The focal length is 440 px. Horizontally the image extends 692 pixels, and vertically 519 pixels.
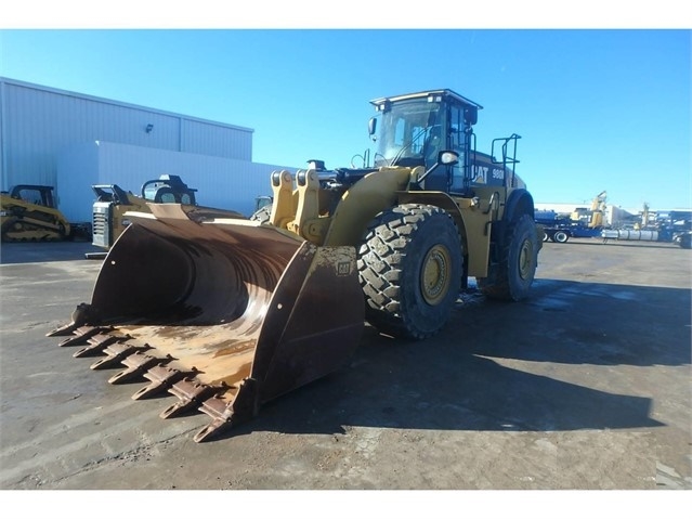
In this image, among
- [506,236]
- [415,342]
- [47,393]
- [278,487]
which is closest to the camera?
[278,487]

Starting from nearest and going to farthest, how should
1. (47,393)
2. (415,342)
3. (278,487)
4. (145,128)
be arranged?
(278,487)
(47,393)
(415,342)
(145,128)

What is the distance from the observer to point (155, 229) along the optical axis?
15.9ft

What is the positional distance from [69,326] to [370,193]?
354cm

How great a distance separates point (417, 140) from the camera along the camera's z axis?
20.3 feet

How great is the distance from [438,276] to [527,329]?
5.40ft

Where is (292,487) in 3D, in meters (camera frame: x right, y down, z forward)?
(-0.28, 1.20, 2.34)

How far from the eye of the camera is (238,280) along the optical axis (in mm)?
5023

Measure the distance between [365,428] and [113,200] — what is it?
1389cm

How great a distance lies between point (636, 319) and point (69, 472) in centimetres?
740

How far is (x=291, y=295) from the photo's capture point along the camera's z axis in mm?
3137

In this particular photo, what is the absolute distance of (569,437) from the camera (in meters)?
2.96

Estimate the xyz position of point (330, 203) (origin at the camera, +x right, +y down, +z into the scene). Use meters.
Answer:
(-0.17, -0.63, 4.98)

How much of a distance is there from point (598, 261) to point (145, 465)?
1851cm

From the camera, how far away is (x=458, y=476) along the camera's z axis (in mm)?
2477

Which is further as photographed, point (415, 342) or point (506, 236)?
point (506, 236)

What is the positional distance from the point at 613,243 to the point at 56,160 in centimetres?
3838

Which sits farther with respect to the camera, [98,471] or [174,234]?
[174,234]

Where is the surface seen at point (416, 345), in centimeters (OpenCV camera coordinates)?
(76, 92, 478)

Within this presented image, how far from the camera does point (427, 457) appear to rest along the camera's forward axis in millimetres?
2656

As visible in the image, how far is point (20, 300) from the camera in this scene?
22.6 feet

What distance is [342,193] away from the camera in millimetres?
5023
